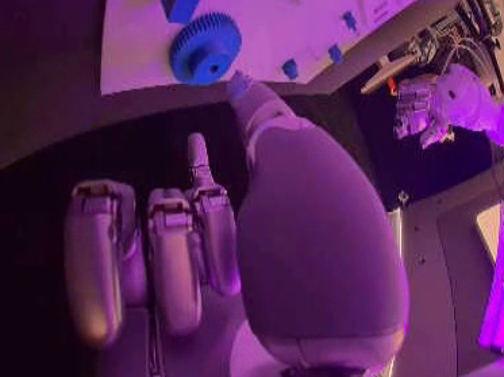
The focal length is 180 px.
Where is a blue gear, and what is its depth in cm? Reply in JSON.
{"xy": [204, 50], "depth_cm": 11.7}
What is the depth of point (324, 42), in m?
0.23
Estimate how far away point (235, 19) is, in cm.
12.6
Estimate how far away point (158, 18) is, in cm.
9.2
